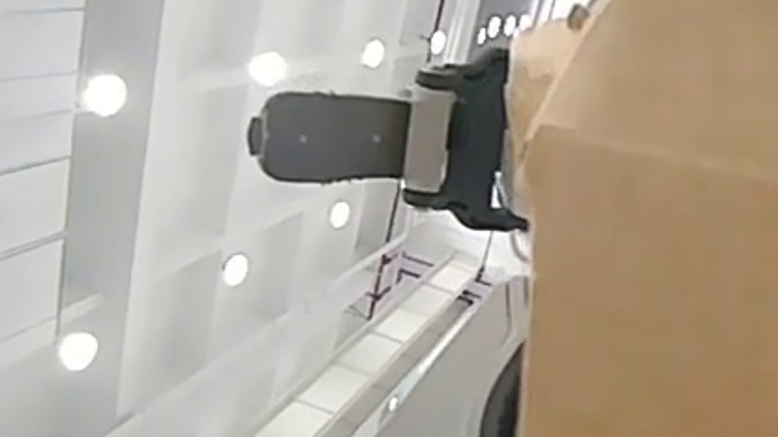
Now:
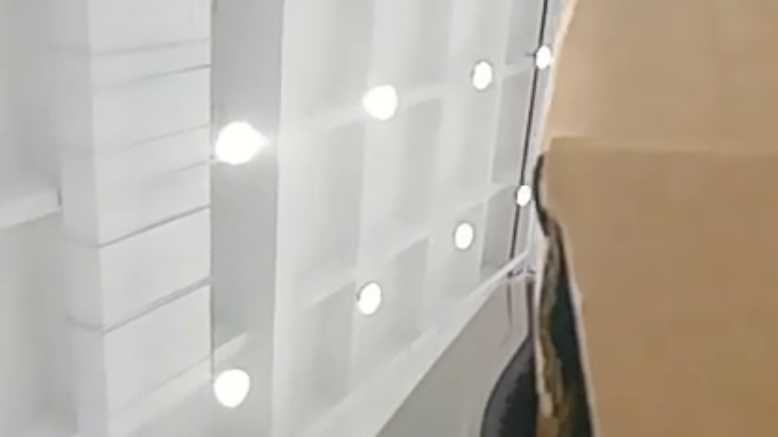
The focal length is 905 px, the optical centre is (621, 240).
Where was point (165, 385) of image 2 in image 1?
[4, 342]
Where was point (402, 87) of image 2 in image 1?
[289, 55]
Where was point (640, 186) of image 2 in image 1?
moved
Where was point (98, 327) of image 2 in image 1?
out of view
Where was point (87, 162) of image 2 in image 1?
out of view
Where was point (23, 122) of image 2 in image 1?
out of view
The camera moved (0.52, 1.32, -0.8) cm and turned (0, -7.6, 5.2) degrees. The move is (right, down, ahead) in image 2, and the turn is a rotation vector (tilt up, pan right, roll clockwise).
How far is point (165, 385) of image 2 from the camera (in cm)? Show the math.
Match in image 1: (4, 342)
Lens distortion: too large to triangulate
Depth by eye ~ 410.2 cm
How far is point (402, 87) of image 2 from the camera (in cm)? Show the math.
Match in image 1: (289, 55)
Lens distortion: small
Corrected for the turn = (289, 55) rotated by (0, 7.6, -5.2) degrees = (405, 87)
Disparity in x = 405 - 402 = 3 px, too small to triangulate
Depth by eye ~ 486.8 cm
